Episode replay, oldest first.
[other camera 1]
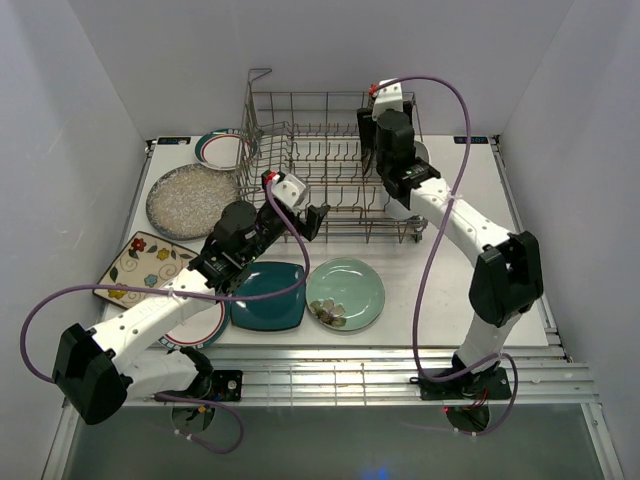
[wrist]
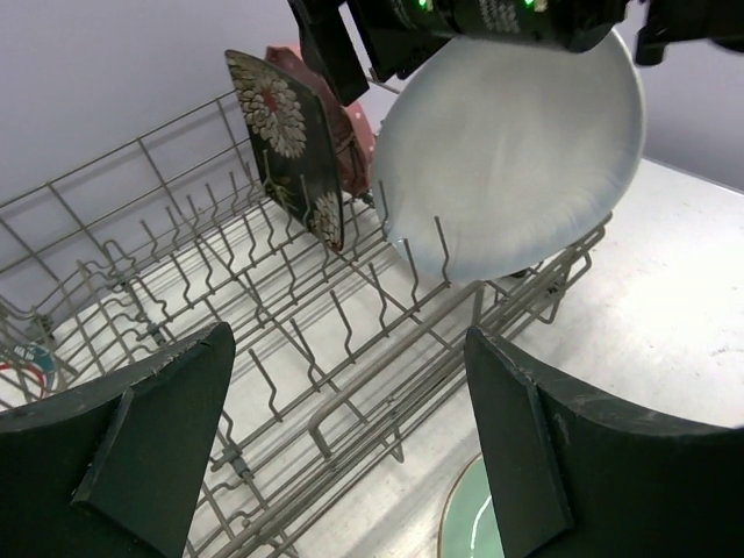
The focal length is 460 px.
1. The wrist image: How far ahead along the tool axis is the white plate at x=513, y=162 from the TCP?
0.241 meters.
